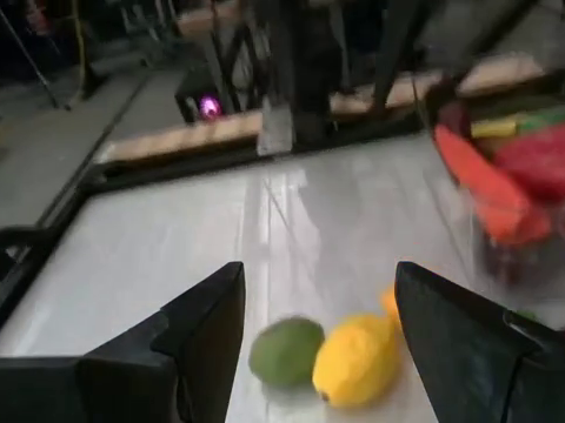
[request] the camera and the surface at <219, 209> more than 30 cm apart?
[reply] yes
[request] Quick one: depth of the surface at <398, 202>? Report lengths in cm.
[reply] 41.6
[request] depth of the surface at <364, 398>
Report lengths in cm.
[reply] 23.9
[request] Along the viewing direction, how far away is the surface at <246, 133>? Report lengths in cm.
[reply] 60.6
